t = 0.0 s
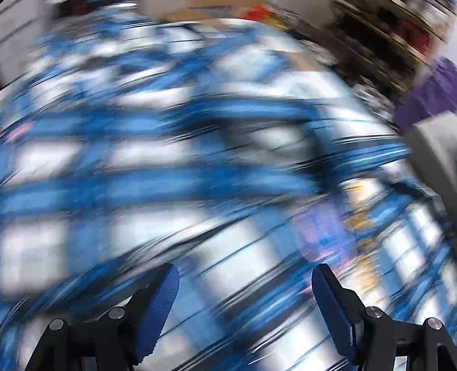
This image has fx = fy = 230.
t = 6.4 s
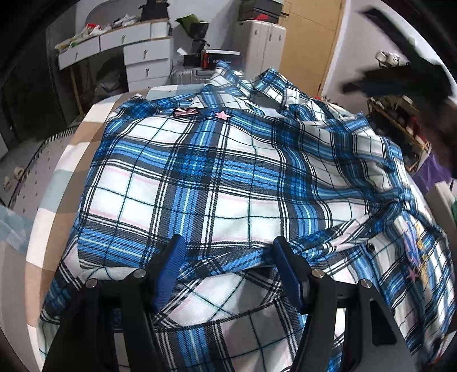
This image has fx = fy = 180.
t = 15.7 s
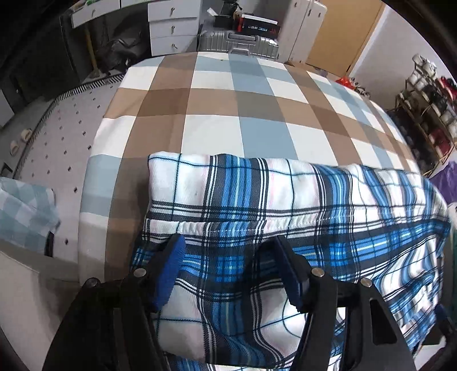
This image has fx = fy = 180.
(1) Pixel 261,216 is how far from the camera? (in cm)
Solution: 11.6 cm.
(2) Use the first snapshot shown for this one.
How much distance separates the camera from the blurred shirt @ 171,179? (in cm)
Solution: 13.9 cm.
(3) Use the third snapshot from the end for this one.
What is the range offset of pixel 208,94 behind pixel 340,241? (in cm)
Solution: 4.5 cm.
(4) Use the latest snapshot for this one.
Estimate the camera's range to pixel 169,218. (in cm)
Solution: 10.9 cm.
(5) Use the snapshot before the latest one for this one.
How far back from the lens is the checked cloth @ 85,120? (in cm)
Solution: 23.0 cm.
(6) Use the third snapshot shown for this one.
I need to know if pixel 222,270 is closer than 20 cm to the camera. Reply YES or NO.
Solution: YES.
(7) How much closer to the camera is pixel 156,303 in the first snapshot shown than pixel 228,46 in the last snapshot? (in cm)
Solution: 71.6 cm.
